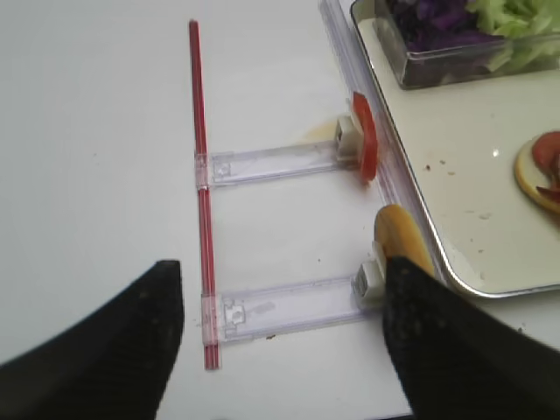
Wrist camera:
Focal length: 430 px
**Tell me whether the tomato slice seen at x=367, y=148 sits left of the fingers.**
no

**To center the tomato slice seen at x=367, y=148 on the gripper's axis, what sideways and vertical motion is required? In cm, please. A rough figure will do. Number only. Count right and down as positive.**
7, 3

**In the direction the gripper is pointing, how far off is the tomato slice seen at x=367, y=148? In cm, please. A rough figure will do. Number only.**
24

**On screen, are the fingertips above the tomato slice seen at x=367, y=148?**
no

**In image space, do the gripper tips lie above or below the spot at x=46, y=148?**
below

